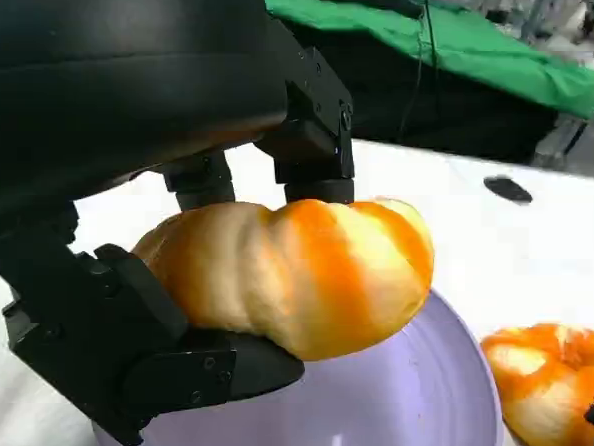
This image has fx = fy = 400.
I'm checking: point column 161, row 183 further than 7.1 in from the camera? yes
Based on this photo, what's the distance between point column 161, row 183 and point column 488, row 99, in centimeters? roughly 60.3 cm
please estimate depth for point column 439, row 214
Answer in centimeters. roughly 39.3 cm
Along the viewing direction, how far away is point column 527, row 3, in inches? roughly 46.8 in
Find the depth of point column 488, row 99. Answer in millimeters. roughly 694 mm
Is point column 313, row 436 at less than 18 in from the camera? yes
